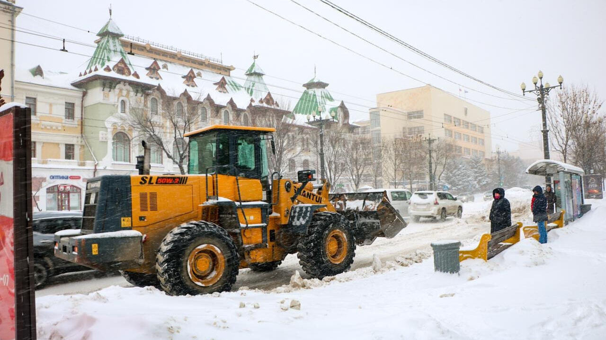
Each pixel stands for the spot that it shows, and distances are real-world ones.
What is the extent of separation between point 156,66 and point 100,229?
115 feet

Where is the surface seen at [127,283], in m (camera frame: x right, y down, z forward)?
(-3.76, 2.44, 9.06)

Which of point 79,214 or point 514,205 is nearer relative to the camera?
point 79,214

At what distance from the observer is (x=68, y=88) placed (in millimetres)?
34188

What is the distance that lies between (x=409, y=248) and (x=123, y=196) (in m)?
9.21

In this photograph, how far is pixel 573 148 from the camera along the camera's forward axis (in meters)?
33.6

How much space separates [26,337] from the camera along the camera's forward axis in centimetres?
281

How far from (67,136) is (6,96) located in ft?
18.9

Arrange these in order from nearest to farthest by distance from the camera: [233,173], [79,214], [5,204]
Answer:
[5,204] → [233,173] → [79,214]

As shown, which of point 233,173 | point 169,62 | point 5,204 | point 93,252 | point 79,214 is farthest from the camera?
point 169,62

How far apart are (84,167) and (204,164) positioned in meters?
28.4

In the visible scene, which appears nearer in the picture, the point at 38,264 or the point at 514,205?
the point at 38,264

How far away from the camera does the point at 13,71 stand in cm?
2830

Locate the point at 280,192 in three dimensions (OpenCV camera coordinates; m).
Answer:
(-0.46, 0.47, 8.80)

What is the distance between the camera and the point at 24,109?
283 cm

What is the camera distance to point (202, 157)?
8.35 m

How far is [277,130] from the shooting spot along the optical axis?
94.1ft

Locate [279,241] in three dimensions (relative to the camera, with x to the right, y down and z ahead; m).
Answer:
(-0.48, 1.48, 8.73)

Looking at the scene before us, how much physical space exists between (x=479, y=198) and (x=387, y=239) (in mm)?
55424

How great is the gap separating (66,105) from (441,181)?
54558 millimetres

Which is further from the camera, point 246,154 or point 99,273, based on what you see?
point 99,273

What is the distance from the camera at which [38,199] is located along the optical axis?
2936 cm

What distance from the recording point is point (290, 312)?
5.53 meters
